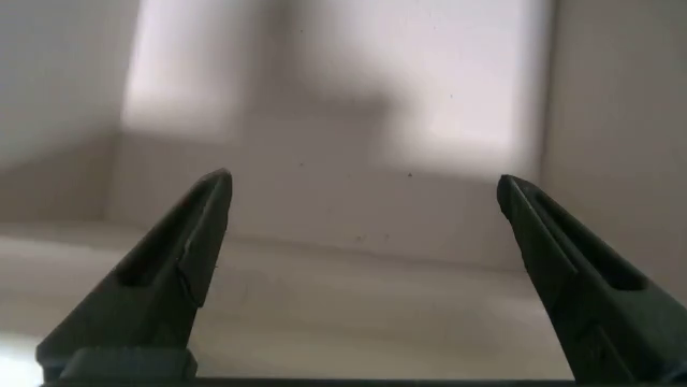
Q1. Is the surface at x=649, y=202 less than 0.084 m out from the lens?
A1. No.

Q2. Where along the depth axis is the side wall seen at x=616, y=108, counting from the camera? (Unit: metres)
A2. 0.201

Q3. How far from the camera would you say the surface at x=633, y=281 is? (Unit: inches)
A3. 3.2

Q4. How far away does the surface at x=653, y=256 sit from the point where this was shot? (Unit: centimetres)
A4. 17.0

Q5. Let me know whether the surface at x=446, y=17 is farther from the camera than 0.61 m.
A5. No.

